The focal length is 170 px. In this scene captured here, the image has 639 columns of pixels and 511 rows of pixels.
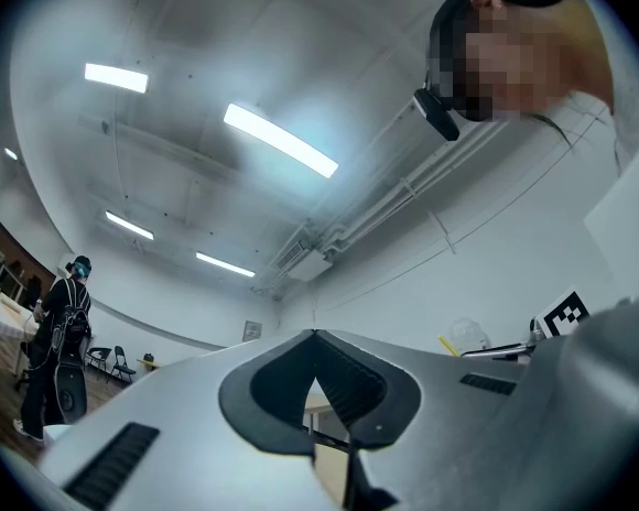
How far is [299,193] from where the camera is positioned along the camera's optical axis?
8.803 ft

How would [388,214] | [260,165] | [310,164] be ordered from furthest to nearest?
1. [260,165]
2. [388,214]
3. [310,164]

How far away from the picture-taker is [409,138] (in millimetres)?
1977

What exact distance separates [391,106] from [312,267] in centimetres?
292.5

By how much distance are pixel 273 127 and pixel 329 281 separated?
279.8 cm

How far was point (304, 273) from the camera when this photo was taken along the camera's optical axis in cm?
341.8

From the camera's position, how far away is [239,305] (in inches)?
171.27

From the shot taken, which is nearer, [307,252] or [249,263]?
[307,252]

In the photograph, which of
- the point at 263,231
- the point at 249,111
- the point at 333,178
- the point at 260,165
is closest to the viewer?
the point at 249,111

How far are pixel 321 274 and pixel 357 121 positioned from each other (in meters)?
2.996

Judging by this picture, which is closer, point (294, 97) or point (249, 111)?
point (249, 111)

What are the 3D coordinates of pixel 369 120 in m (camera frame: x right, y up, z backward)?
(0.681, 1.828, -1.804)

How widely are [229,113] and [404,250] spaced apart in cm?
254.6

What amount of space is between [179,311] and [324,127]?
4913 mm

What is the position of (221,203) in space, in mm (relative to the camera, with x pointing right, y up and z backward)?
(-1765, 935, -2665)

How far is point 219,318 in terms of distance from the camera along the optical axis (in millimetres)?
3865

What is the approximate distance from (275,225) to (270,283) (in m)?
1.961

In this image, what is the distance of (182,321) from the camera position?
10.672 ft

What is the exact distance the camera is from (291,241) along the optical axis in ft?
11.030

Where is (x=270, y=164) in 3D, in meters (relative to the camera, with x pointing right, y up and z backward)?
(-0.743, 1.368, -2.245)

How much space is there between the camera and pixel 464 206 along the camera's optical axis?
1542 millimetres

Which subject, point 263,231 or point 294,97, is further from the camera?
point 263,231

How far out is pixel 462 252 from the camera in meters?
1.467
